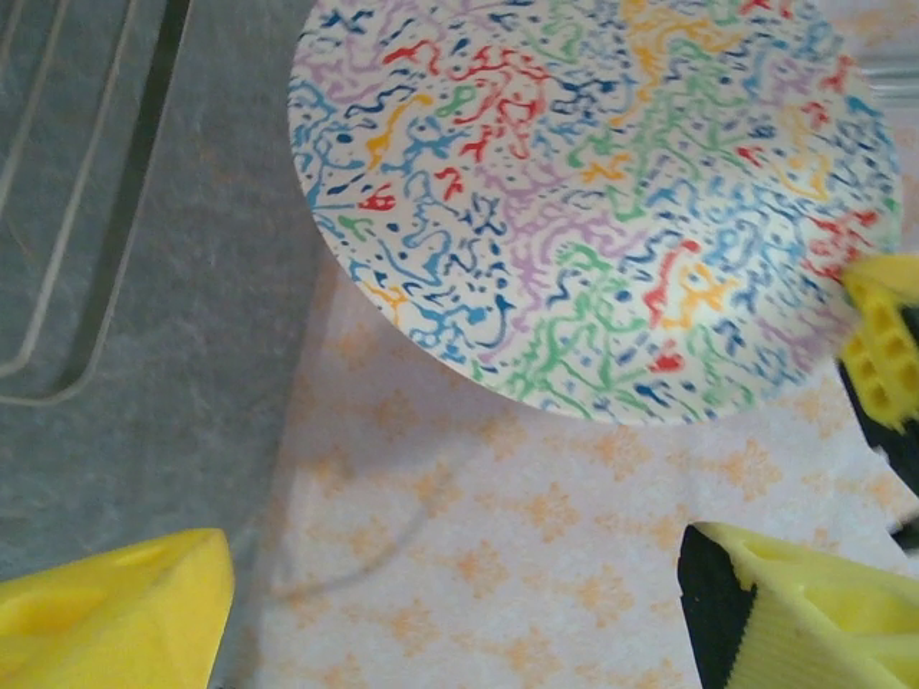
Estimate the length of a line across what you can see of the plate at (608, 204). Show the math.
Physical size: about 23.5 cm
Opposite edges: (312, 211), (899, 211)
Size in the image = 899 - 312 = 587 px
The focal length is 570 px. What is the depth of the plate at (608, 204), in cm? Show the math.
Distance = focal length * physical size / size in the image = 570 * 23.5 / 587 = 22.8 cm
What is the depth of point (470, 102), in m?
0.230
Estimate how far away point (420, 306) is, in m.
0.197
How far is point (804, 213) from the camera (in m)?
0.229
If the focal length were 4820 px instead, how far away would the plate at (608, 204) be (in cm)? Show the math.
Distance = focal length * physical size / size in the image = 4820 * 23.5 / 587 = 193.0 cm
